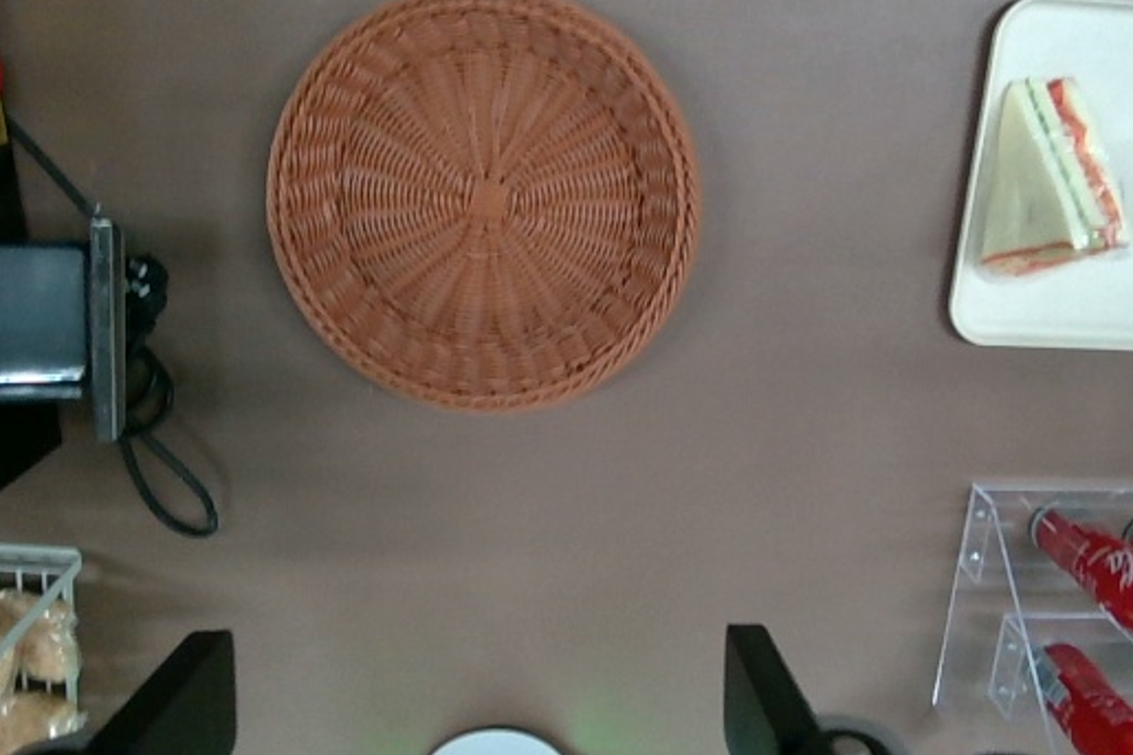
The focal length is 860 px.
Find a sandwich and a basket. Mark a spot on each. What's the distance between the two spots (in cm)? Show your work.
Sandwich: pixel (1050, 177), depth ≈ 58.1 cm
Basket: pixel (485, 190), depth ≈ 61.5 cm
Offset across the image ≈ 39.1 cm
Depth offset = 61.5 - 58.1 = 3.4 cm
Straight-line distance = √(offset across the image² + depth offset²) = √(39.1² + 3.4²) = 39.2 cm
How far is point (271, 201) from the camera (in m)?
0.569
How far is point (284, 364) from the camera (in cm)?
65.9
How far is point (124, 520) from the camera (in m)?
0.686
